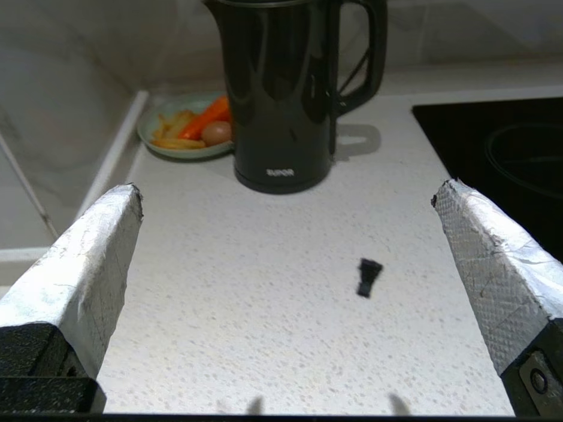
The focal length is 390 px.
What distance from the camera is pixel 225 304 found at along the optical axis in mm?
399

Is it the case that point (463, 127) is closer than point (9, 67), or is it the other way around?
point (9, 67)

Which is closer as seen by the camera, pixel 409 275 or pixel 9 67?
pixel 9 67

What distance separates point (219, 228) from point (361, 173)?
215mm

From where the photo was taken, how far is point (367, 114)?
67.6cm

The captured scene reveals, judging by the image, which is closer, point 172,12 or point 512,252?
point 512,252

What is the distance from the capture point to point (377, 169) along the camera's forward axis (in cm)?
56.1

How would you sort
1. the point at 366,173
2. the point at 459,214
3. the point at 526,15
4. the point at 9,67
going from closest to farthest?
the point at 459,214 < the point at 9,67 < the point at 366,173 < the point at 526,15

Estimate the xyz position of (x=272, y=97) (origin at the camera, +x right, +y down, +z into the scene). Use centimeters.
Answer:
(-1.0, -12.9, 44.6)

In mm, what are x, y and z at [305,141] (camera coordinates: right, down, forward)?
(30, -86, 488)

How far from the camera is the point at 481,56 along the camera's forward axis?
27.93 inches

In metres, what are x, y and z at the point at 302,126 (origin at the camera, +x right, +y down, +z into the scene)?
(0.024, -0.102, 0.472)

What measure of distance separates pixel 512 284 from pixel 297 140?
40.8 cm

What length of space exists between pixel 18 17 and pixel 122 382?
1.163ft

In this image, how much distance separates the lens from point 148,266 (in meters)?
0.439

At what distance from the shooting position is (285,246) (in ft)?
1.499

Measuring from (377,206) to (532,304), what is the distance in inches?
16.89

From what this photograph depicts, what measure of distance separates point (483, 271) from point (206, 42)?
661 millimetres

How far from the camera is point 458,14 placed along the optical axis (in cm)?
66.0

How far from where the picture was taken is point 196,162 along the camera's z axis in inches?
23.11

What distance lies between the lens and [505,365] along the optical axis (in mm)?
92

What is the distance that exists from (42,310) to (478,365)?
0.369 metres

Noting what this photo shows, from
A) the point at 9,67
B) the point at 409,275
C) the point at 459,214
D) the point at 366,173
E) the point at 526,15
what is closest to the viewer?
the point at 459,214
